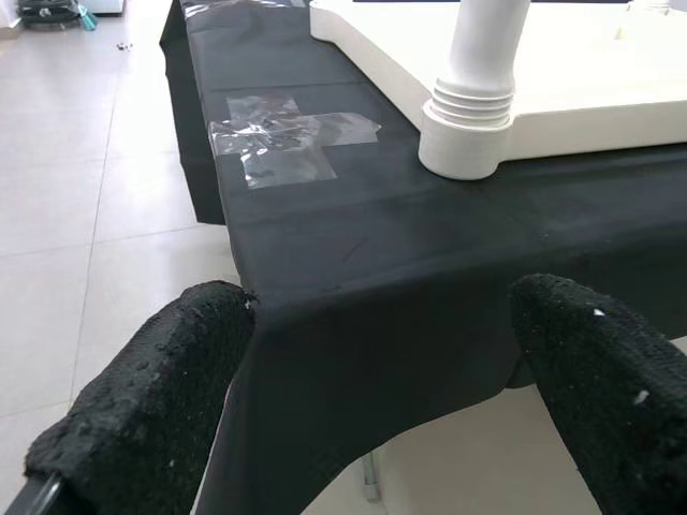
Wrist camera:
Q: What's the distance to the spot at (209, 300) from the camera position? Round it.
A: Around 3 in.
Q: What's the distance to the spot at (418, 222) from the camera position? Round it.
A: Around 9 in.
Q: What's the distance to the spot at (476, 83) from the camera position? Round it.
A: Around 9 in.
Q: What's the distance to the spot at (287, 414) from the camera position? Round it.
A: Around 8 in.
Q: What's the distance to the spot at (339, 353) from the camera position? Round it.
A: Around 8 in.
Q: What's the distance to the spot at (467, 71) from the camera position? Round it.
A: Around 9 in.
